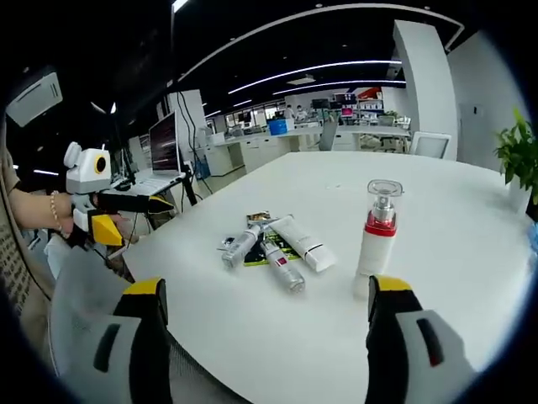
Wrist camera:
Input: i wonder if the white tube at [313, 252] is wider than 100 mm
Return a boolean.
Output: False
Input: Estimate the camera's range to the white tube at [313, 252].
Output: Approximately 28.2 cm.
